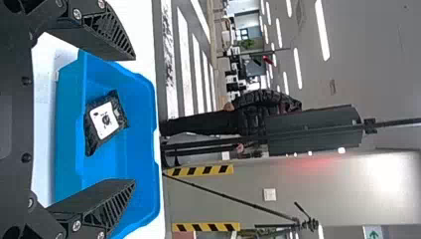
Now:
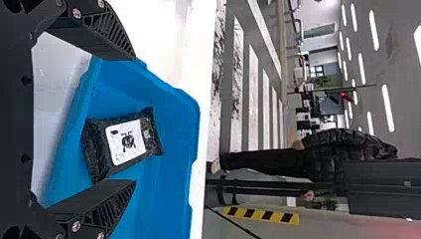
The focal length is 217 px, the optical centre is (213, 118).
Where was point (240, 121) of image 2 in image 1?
[175, 89]
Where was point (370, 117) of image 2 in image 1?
[286, 76]
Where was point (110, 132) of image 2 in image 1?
[93, 115]
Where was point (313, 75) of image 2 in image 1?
[239, 38]
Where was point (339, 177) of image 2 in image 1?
[261, 131]
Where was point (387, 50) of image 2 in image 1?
[297, 17]
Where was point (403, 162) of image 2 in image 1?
[304, 113]
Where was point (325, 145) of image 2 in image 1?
[250, 105]
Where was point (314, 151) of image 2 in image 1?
[242, 111]
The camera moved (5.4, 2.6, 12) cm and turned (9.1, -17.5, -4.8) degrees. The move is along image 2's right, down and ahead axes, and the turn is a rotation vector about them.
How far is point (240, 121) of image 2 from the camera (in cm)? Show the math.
In image 1: (175, 89)
Lens distortion: small
Without the rotation = (175, 89) rotated by (-9.1, 17.5, 4.8) degrees = (243, 124)
Shift in x = 243 - 240 = 3 px, too small to triangulate
Depth ≈ 313.5 cm
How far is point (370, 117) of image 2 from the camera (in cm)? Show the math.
In image 1: (286, 76)
Lens distortion: small
Without the rotation = (286, 76) rotated by (-9.1, 17.5, 4.8) degrees = (372, 117)
Shift in x = 372 - 370 = 2 px, too small to triangulate
Depth ≈ 588.7 cm
